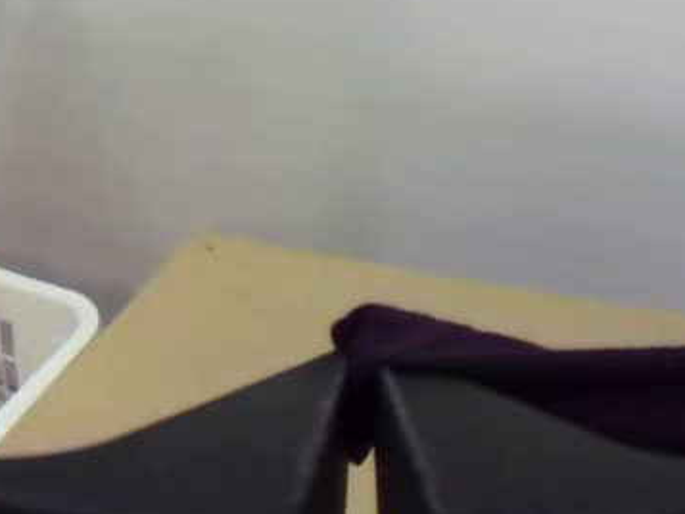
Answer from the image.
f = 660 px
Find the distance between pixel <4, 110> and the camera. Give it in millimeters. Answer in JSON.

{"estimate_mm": 671}

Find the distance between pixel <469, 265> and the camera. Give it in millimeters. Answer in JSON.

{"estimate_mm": 652}

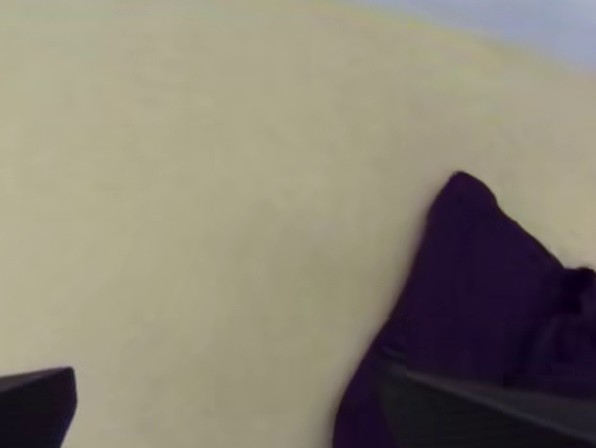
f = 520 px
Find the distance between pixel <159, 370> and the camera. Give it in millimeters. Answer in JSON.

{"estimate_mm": 265}

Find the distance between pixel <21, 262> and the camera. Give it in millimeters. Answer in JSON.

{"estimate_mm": 266}

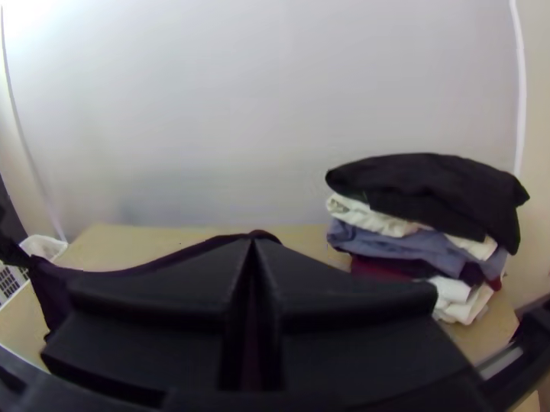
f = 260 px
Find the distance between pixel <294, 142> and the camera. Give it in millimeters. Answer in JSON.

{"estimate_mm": 640}

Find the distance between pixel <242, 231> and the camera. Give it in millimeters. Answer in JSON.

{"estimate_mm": 704}

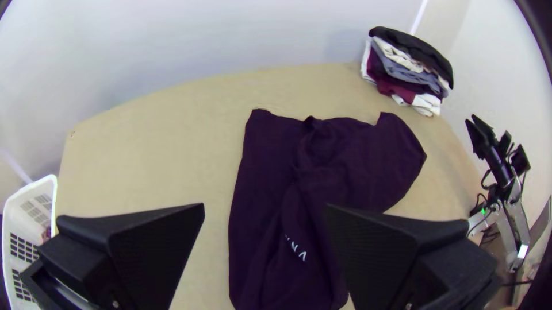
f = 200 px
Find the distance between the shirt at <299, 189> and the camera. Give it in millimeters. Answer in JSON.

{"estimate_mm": 265}

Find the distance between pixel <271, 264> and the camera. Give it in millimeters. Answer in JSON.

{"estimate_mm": 202}

